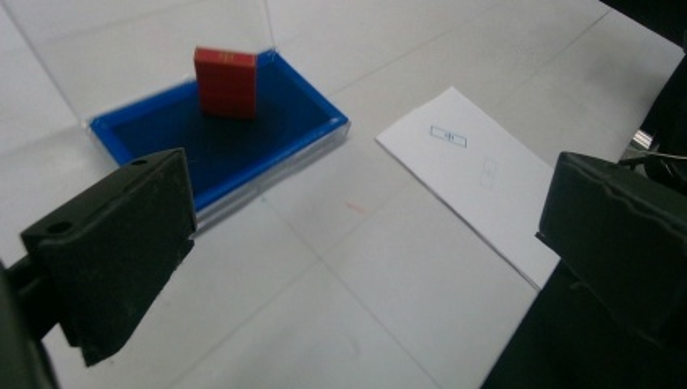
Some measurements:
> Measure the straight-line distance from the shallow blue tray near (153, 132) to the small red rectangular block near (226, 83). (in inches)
Roughly 2.1 in.
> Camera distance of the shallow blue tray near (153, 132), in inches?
8.1 in or so.
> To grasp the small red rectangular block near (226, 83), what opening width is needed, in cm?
It's about 3.2 cm across.
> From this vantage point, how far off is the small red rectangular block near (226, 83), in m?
The depth is 0.200 m.
